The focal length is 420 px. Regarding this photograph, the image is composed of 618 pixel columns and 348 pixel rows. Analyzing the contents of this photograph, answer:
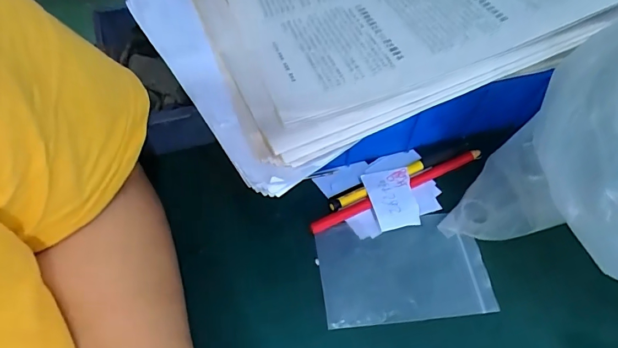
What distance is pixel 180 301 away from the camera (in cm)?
26.4

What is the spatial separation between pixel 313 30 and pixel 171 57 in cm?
11.0

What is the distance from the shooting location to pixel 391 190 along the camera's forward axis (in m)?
0.345

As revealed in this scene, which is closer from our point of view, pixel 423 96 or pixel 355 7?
pixel 423 96

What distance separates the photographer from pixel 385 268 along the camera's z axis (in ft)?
1.035

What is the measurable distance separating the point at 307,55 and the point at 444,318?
0.210 metres

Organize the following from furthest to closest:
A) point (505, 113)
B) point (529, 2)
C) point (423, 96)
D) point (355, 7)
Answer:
point (505, 113) > point (355, 7) > point (529, 2) > point (423, 96)

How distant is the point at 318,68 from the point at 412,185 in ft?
0.436

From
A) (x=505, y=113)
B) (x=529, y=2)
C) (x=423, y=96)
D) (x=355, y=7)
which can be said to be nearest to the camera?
(x=423, y=96)

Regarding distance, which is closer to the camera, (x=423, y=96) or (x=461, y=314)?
(x=423, y=96)

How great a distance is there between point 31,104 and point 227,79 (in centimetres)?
14.0

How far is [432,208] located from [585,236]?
0.132 meters

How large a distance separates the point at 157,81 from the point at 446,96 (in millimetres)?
225

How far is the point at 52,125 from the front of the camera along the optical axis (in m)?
0.195

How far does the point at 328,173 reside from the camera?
1.195ft

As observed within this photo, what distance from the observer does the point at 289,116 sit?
0.255 m

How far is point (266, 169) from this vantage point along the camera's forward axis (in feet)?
0.814

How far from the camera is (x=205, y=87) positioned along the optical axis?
0.960ft

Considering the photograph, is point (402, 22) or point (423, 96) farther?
point (402, 22)

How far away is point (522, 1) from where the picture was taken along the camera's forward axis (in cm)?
28.2

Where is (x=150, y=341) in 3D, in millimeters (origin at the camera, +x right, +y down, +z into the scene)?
(-90, 94, 237)

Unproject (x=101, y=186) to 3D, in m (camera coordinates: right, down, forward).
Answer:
(-0.114, 0.007, 0.231)

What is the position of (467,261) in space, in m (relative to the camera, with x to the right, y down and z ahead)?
(0.121, 0.066, 0.320)
